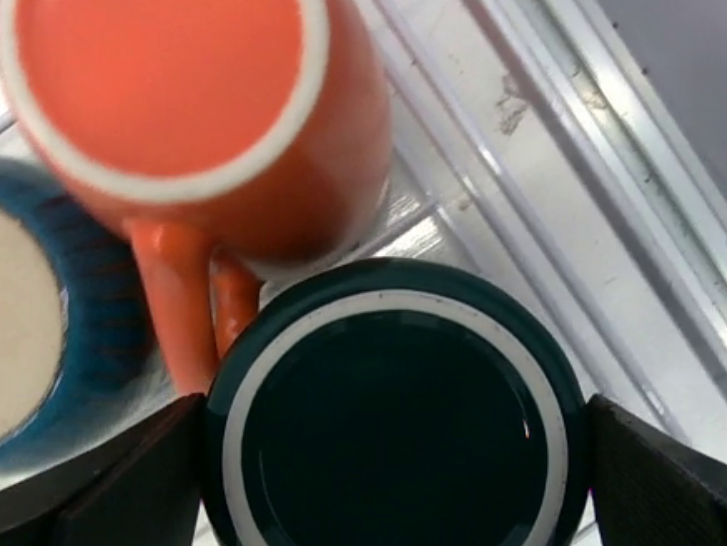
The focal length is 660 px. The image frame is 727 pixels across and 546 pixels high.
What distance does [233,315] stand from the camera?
0.143m

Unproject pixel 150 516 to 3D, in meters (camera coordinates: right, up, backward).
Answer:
(-0.036, -0.041, -0.109)

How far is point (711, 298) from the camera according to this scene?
0.771 feet

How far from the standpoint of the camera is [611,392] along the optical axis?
0.761 feet

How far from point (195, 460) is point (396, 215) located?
0.419ft

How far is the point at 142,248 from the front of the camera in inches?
4.90

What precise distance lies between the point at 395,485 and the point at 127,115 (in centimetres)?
8.3

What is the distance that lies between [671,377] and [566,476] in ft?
0.427

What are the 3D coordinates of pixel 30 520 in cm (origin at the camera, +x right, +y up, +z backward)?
(-3.9, -2.9, -7.6)

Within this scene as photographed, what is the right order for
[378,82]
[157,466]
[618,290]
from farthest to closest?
1. [618,290]
2. [378,82]
3. [157,466]

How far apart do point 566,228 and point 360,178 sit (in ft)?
0.378

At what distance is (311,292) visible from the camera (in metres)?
0.128

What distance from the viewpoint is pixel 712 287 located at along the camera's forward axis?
23.6 centimetres

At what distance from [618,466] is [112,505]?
8.7cm

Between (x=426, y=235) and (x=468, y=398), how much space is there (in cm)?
11.7

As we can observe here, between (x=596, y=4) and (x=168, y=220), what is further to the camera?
(x=596, y=4)

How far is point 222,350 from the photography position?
0.143m

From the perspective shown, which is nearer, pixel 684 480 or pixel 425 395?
pixel 684 480

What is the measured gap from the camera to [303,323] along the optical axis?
12.7 cm

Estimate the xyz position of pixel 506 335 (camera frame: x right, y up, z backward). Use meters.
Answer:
(0.028, -0.012, -0.125)

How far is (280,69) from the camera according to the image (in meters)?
0.116

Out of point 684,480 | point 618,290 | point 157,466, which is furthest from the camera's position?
point 618,290

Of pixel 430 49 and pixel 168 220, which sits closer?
pixel 168 220
